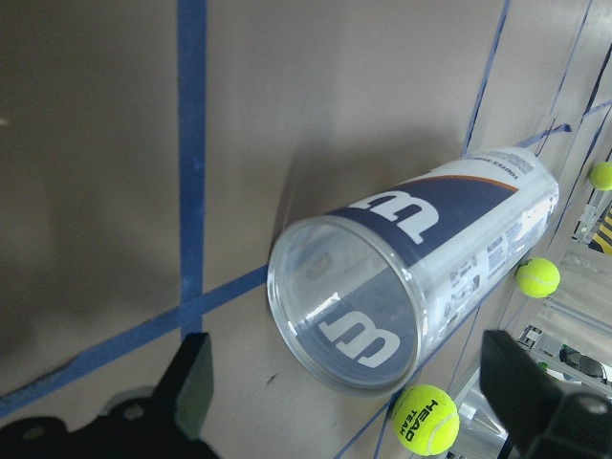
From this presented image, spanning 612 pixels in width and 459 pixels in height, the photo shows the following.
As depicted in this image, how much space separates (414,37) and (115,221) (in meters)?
0.164

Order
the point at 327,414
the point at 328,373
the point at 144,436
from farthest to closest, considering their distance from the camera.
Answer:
the point at 327,414 > the point at 328,373 > the point at 144,436

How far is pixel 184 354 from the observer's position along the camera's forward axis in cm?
12.4

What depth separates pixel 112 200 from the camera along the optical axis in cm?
12.6

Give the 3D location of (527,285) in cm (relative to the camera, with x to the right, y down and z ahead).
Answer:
(35.2, 9.5, 73.6)

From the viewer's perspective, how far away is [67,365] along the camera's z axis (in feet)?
0.445

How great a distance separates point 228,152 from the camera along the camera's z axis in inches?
5.99

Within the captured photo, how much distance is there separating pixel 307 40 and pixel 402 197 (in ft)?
0.247

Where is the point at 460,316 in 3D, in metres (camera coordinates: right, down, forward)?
(0.062, 0.038, 0.190)

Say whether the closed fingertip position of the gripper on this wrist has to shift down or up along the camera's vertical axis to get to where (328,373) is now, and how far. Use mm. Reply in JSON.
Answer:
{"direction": "down", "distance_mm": 24}

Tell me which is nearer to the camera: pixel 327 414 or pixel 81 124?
pixel 81 124

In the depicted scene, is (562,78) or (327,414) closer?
(327,414)

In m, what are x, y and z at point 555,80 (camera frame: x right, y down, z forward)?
(0.248, -0.152, 0.459)

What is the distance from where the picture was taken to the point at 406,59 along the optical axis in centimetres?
21.9

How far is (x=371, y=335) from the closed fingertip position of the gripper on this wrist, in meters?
0.044

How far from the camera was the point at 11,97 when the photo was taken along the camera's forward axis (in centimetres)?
9.7

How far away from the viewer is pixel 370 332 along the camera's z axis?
20.1cm

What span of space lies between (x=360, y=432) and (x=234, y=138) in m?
0.341

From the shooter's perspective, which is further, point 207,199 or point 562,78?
point 562,78

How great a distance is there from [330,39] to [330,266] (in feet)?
0.320

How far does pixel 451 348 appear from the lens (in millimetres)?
582

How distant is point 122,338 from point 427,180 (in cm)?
15.1

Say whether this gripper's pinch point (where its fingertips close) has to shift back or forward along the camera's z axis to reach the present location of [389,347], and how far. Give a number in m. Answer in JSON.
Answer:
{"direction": "forward", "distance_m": 0.030}

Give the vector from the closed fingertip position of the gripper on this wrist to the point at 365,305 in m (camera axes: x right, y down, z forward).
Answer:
(0.013, -0.003, 0.049)

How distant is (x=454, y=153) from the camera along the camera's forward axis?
31.8 cm

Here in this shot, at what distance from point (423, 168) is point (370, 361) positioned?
0.143 metres

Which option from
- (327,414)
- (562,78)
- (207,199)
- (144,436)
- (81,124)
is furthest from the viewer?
(562,78)
